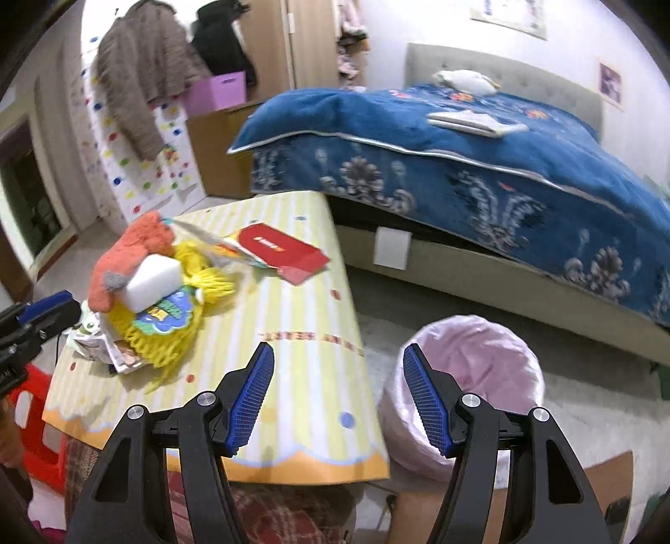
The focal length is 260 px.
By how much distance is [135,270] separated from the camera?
7.46 inches

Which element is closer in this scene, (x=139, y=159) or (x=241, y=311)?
(x=241, y=311)

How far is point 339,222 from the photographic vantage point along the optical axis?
656 mm

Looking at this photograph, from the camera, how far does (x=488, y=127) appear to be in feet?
1.081

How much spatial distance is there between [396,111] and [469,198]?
0.729 ft

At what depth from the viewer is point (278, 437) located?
0.567 feet

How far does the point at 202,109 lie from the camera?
1.115m

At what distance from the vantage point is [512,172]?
345 millimetres

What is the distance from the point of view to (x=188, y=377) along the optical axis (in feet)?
0.690

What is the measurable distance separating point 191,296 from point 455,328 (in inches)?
16.28

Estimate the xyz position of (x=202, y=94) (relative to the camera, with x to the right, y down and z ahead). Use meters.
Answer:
(-0.786, -1.101, 1.031)

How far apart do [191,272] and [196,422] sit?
0.797 feet

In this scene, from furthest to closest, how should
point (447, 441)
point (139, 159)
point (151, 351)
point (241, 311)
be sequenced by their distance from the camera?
point (139, 159) → point (241, 311) → point (151, 351) → point (447, 441)

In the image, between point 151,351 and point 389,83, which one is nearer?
point 151,351

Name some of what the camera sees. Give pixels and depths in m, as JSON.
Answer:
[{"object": "pink-lined bin", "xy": [473, 377], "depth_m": 0.464}, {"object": "bed", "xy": [481, 168], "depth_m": 0.376}, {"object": "red envelope", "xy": [284, 250], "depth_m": 0.339}]

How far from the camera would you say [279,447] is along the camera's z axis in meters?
0.167

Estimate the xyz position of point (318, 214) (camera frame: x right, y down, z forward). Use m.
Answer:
(-0.036, -0.125, 0.451)

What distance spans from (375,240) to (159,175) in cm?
143.2
